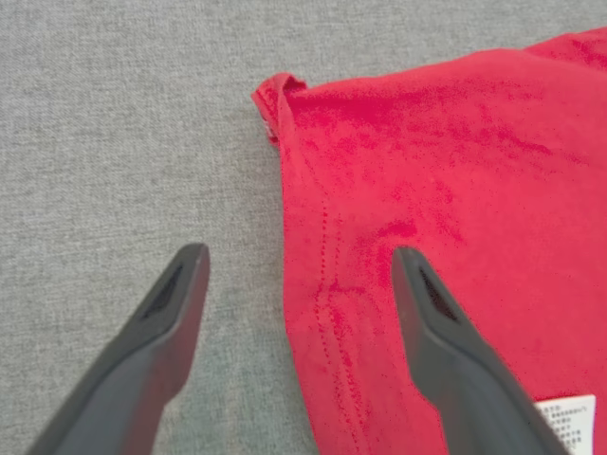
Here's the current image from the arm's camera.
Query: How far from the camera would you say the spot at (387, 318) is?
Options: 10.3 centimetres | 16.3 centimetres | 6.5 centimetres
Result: 16.3 centimetres
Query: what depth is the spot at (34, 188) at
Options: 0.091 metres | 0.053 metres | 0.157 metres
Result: 0.157 metres
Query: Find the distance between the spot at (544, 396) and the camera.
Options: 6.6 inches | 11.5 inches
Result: 6.6 inches
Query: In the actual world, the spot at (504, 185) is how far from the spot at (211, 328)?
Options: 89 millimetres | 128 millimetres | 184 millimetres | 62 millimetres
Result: 128 millimetres
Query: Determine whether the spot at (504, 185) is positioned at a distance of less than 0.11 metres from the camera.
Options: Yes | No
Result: No
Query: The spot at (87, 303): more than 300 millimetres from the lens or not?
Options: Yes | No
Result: No
